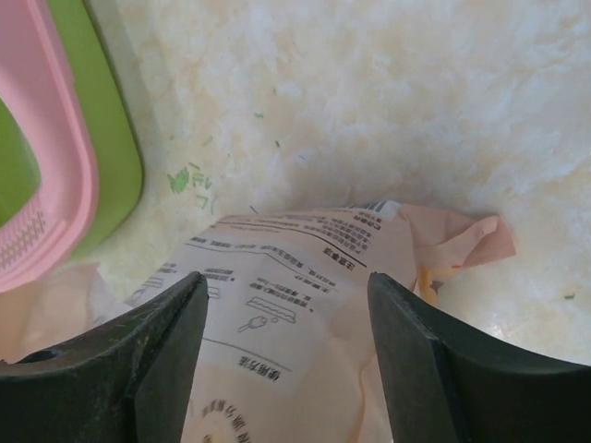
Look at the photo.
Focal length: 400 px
**how far away is the point at x=493, y=154 from the camera in this shot
I need it in centimetres. Round it. Write numbers in words.**
twenty-five centimetres

**The point at x=97, y=389 — depth, in centimetres? Round it. Write numbers in words.**
seven centimetres

**What's the depth to the point at x=244, y=425, in centimetres? Round it. Write numbers in words.**
fifteen centimetres

**Depth-wise, how much farther is the point at x=126, y=282 than the point at x=81, y=349, in centimetres? Round it. Write numbers in words.**
thirty-nine centimetres

**How much more distant from the viewpoint is the point at x=199, y=157 than the point at x=443, y=413, in centimetres? Round it. Write numbers in words.**
thirty-two centimetres

